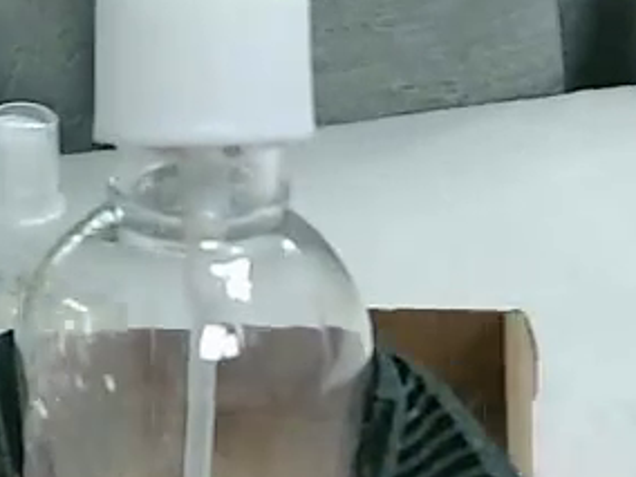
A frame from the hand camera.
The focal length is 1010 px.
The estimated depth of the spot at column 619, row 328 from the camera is 35.1 centimetres.
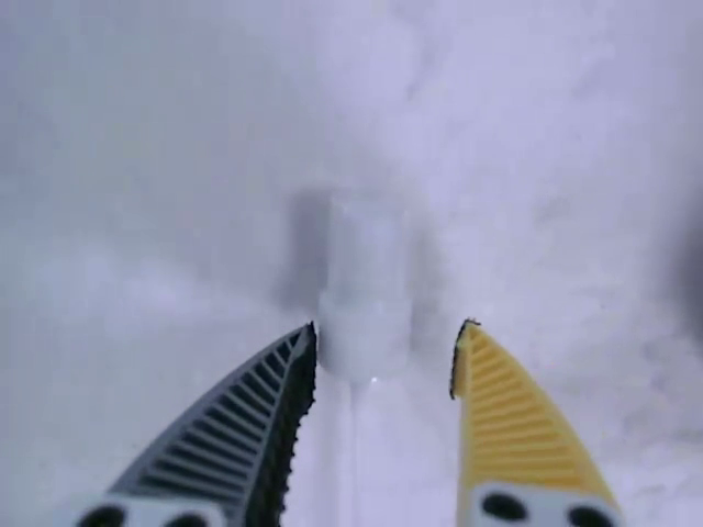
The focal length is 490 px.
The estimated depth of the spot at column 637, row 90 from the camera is 10.8 centimetres.
